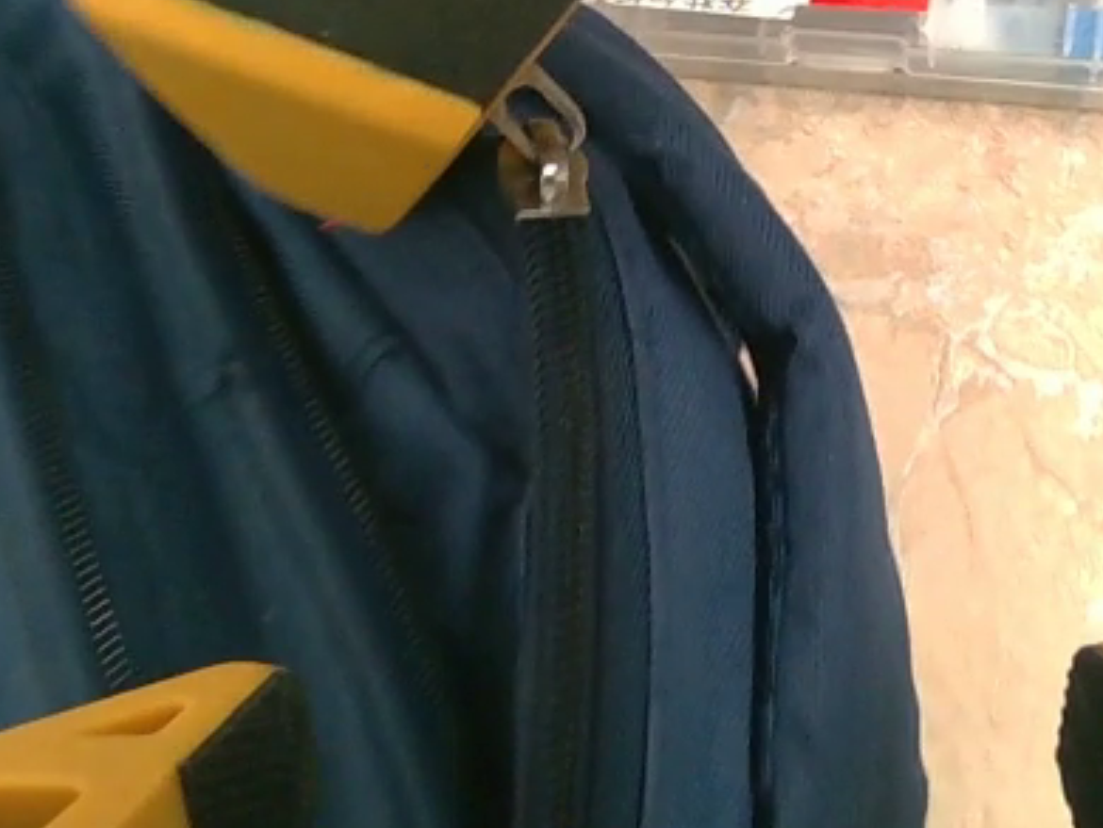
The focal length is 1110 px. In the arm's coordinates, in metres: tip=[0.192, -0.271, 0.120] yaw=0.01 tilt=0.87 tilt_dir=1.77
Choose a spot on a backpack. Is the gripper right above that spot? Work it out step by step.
Backpack: pixel (462, 532)
Where the gripper would land: (767, 728)
Error right in the image: about -0.042 m
Error up in the image: about 0.026 m
Image right, in the arm's axes = (cos(yaw), sin(yaw)) = (cos(0.01), sin(0.01)) = (1.000, 0.010)
Image up, in the arm's axes = (-sin(yaw), cos(yaw)) = (-0.010, 1.000)
Move = error right * image right + error up * image up = -0.042 * (1.000, 0.010) + 0.026 * (-0.010, 1.000) = (-0.042, 0.026) m
New position = tip + move = (0.192, -0.271) + (-0.042, 0.026) = (0.150, -0.245) m
Distance to move = sqrt((-0.042)^2 + 0.026^2) = 0.049 m
Lined up (within 0.02 m)? 0.049 >= 0.02, so no
